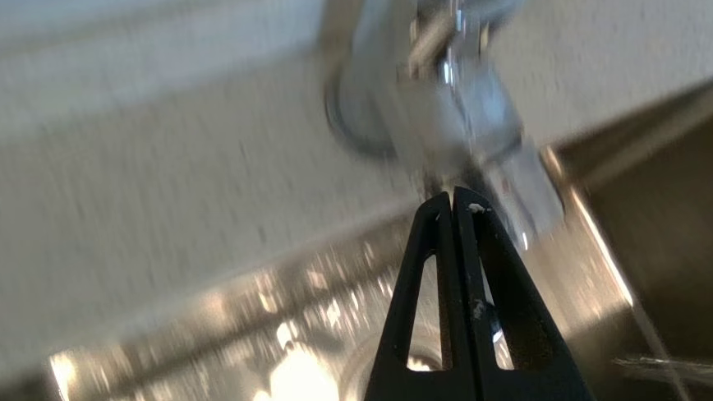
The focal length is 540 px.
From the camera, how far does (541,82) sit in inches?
13.46

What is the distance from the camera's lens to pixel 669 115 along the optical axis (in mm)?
362

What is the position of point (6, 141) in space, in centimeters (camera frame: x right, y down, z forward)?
(-16.1, -2.7, 26.5)

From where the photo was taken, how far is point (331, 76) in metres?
0.320

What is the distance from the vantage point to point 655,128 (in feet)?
1.205

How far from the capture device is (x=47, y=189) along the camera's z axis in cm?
26.6

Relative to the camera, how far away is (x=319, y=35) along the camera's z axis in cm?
31.8

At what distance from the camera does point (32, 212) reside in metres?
0.262

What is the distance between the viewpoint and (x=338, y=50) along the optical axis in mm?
322

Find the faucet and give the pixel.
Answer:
[450,89]

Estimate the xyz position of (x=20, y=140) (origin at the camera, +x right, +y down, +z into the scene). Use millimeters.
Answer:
(-156, -27, 267)
